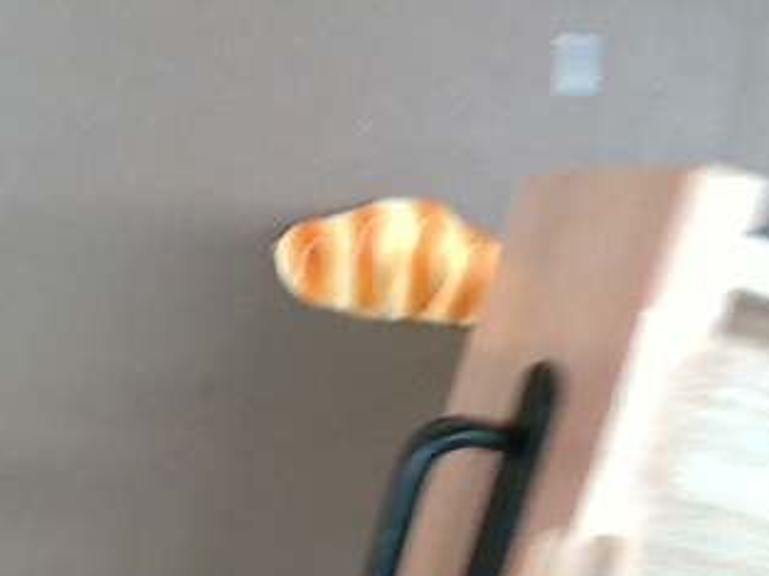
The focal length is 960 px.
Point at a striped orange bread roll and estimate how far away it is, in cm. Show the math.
Location: (388, 259)
Edges: (380, 319), (389, 199)
Apparent span = √((389 - 380)² + (319 - 199)²) = 120 px
Real span ≈ 6.1 cm
Depth = focal length × real span / apparent span = 960 × 6.1 / 120 = 48.8 cm
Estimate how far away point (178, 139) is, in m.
0.49
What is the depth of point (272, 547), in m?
0.54
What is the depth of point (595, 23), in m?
0.51
